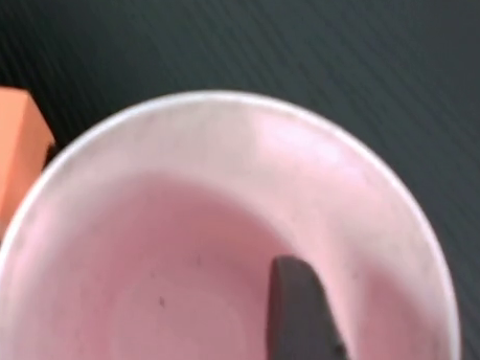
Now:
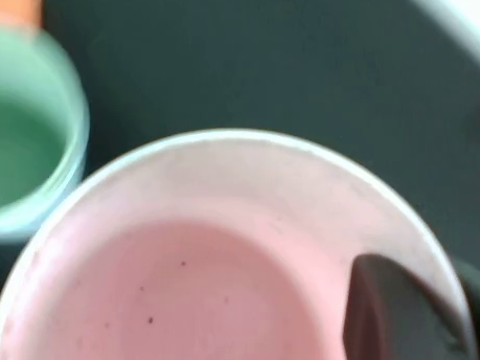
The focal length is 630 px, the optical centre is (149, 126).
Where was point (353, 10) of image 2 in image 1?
out of view
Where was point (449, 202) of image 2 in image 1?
out of view
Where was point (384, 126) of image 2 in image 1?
out of view
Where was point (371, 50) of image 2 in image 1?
out of view
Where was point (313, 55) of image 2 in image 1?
out of view
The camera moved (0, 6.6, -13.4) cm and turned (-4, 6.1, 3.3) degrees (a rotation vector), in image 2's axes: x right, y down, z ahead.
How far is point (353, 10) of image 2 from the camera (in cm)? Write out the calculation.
Match in image 1: out of view, so can't triangulate
Estimated depth ≈ 34.5 cm
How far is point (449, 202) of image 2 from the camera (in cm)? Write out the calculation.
Match in image 1: out of view, so can't triangulate
Estimated depth ≈ 31.5 cm
